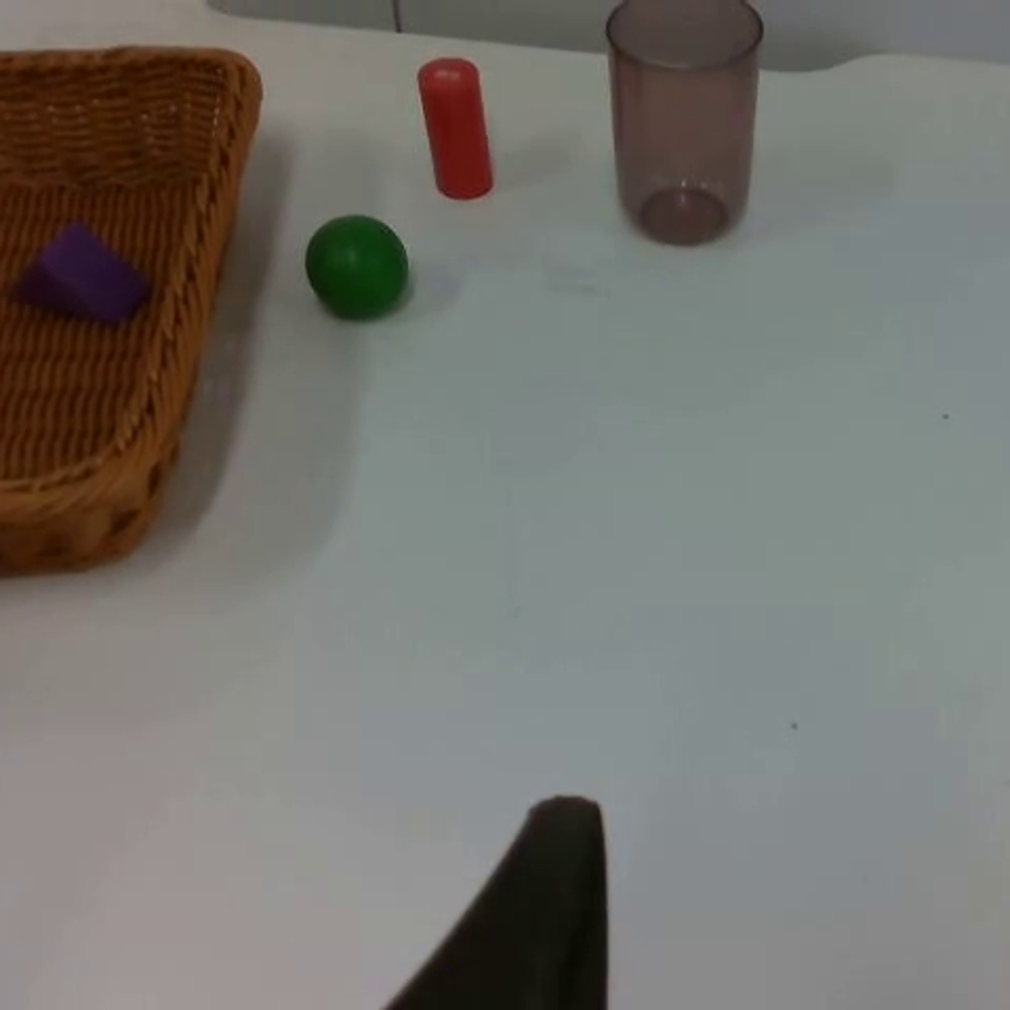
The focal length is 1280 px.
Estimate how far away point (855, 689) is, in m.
0.45
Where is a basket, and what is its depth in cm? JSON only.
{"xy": [76, 518], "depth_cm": 45.2}
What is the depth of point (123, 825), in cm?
41.9
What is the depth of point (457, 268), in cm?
61.6
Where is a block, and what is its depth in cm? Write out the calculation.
Location: (81, 274)
Edges: (62, 314), (113, 252)
Size in pixels = √((113 − 62)² + (314 − 252)²) = 80 px
Physical size ≈ 3.5 cm
Depth = focal length × physical size / size in pixels = 1280 × 3.5 / 80 = 56.0 cm
